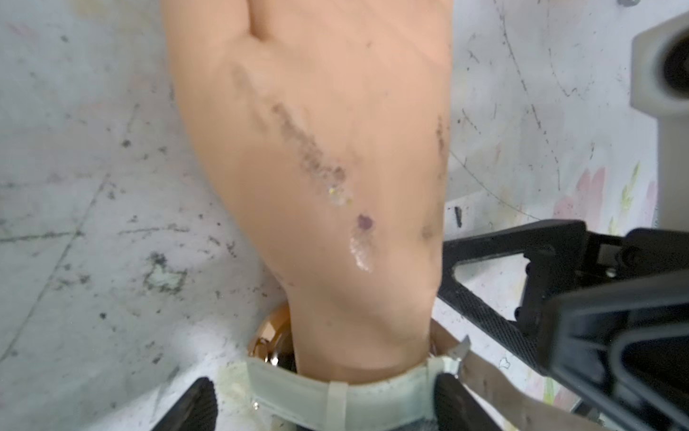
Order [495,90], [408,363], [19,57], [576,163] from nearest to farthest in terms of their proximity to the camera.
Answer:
[19,57] < [408,363] < [495,90] < [576,163]

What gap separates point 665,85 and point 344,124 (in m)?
0.130

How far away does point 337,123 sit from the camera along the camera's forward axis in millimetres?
72

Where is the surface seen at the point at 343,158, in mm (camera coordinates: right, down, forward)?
(0, -12, 74)

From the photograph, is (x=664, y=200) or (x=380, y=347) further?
(x=664, y=200)

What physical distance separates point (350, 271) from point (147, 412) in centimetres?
7.8

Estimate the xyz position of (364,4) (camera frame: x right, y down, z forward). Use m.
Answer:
(0.004, -0.046, 0.074)

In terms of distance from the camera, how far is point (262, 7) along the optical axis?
67mm

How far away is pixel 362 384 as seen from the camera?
92mm

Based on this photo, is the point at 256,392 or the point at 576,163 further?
the point at 576,163

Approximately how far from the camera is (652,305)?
70 mm

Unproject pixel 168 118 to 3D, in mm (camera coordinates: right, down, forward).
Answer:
(-49, -25, 85)

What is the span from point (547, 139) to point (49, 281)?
265 millimetres

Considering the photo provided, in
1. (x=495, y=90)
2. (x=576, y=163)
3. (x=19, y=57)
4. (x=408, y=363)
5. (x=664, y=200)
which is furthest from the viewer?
(x=576, y=163)

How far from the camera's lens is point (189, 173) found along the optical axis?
0.300ft

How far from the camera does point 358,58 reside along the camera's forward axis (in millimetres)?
74

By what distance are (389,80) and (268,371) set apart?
84 millimetres

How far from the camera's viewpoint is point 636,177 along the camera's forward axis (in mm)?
365

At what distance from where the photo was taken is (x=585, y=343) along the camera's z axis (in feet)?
0.236

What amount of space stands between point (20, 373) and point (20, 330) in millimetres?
11

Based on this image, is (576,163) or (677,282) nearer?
(677,282)

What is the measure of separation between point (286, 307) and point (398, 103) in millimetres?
79

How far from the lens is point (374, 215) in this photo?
0.081m
